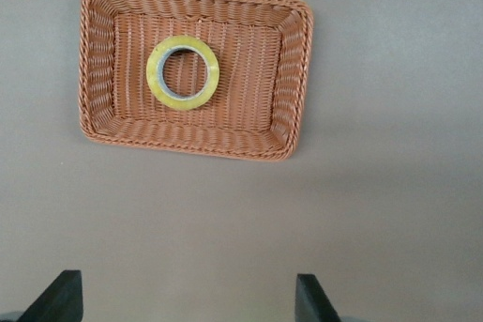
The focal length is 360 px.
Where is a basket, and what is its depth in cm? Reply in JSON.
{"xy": [257, 34], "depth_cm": 59.2}
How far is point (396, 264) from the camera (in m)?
0.674
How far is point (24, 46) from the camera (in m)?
0.608
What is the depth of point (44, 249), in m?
0.683
